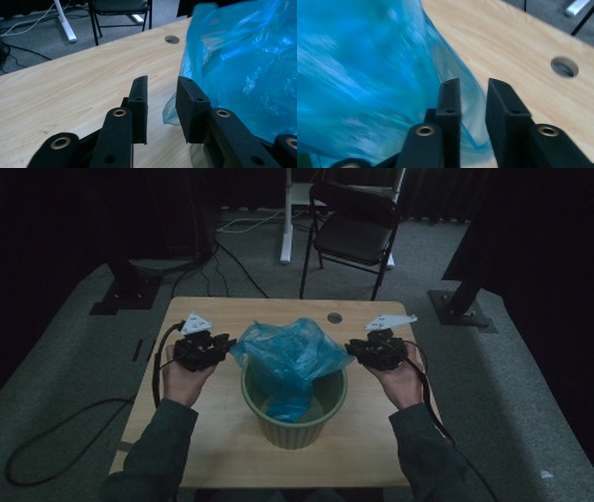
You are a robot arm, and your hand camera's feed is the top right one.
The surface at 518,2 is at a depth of 148.7 cm.
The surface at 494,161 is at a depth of 29.3 cm.
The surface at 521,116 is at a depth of 7.3 cm.
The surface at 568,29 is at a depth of 133.0 cm.
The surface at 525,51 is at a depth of 40.9 cm.
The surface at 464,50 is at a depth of 40.9 cm.
